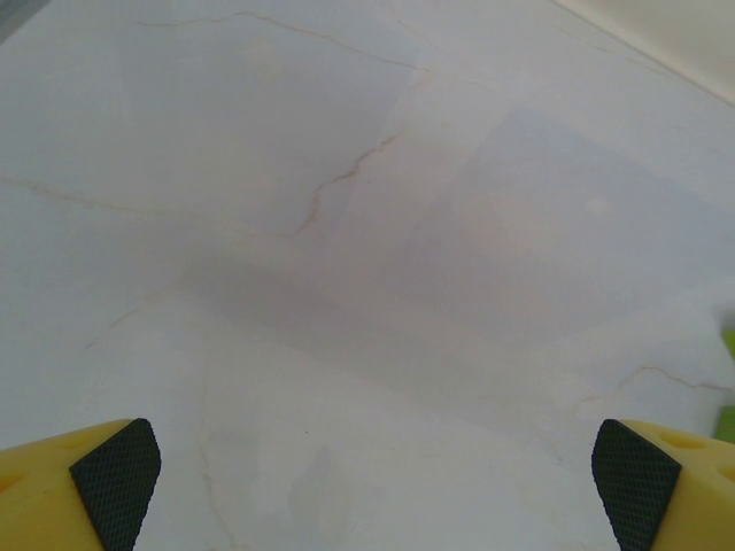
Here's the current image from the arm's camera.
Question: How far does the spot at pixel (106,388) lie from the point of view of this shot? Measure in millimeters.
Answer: 189 millimeters.

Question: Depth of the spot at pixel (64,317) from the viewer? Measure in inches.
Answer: 7.6 inches.

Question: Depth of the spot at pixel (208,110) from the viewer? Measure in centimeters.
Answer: 25.3 centimeters.

